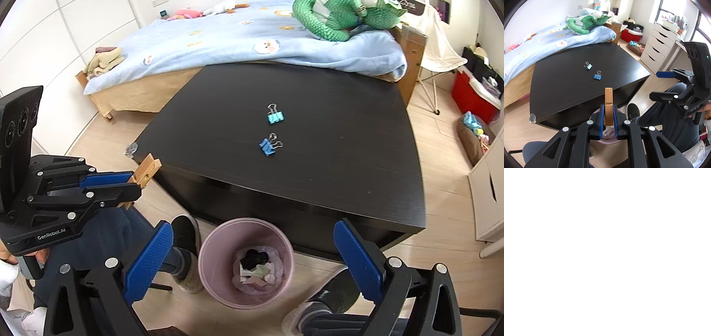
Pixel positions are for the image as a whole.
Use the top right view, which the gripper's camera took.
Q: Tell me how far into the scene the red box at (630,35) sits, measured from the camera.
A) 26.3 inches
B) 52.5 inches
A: B
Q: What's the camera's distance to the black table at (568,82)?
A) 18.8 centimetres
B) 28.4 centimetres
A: B
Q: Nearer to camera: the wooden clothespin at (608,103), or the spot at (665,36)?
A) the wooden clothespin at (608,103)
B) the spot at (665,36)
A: A
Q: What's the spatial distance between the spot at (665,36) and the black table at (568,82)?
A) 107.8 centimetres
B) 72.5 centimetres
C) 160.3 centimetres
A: A
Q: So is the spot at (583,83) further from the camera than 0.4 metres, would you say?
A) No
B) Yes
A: A
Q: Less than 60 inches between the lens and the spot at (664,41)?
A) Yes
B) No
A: A
